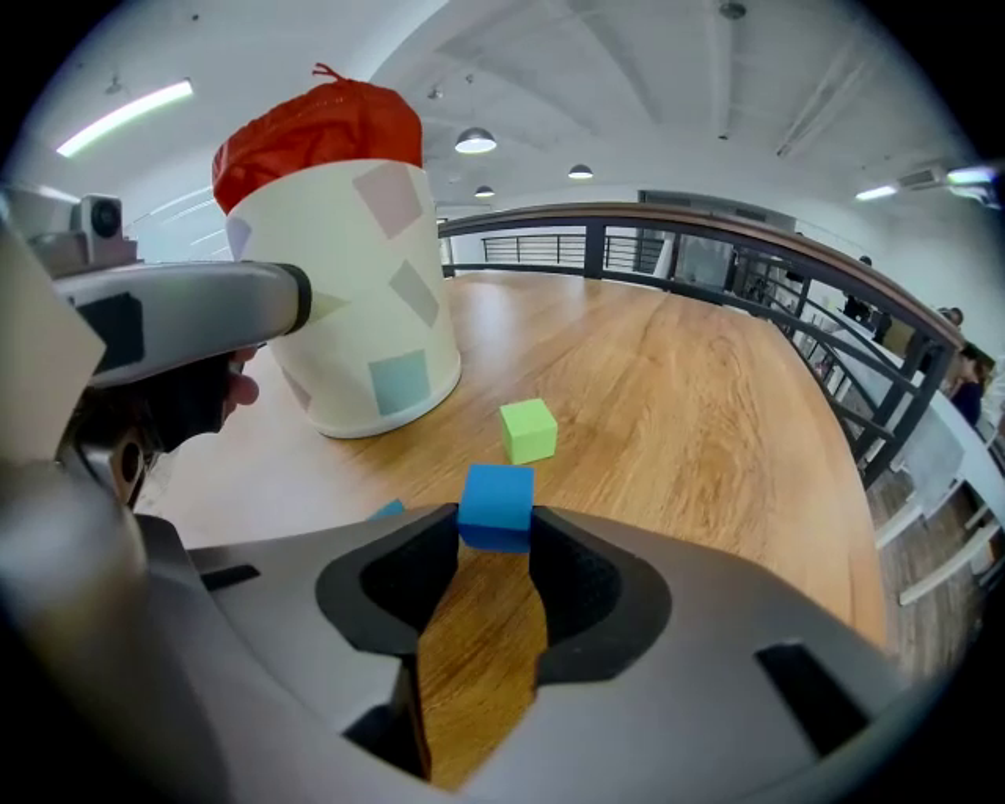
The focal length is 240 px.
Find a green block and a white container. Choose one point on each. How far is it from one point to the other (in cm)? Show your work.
Green block: pixel (529, 431), depth ≈ 14.0 cm
White container: pixel (360, 299), depth ≈ 13.9 cm
Offset across the image ≈ 13.9 cm
Depth offset = 14.0 - 13.9 = 0.1 cm
Total distance = sqrt(offset across the image^2 + depth offset^2) = sqrt(13.9^2 + 0.1^2) = 13.9 cm
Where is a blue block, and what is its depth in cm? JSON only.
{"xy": [497, 500], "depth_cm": 9.6}
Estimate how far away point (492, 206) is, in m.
6.129
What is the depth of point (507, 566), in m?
0.107
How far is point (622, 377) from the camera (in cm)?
23.3
